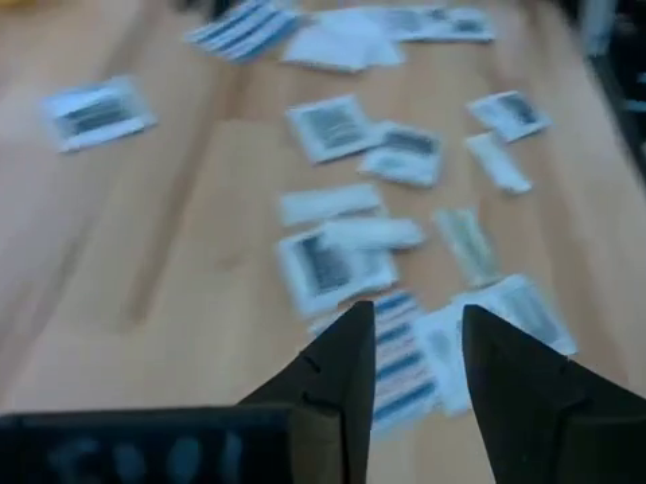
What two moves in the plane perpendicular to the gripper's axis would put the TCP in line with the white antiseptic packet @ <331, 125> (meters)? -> 0.049 meters to the left; 0.030 meters up
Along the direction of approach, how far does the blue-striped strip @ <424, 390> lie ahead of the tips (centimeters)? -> 7.8 centimeters
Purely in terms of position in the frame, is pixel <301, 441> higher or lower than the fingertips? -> lower
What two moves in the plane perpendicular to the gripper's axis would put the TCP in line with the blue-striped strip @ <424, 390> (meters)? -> 0.009 meters to the right; 0.083 meters down
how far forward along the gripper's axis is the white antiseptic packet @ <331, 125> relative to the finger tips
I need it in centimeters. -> 22.1 centimeters
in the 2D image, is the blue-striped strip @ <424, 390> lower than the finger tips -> yes
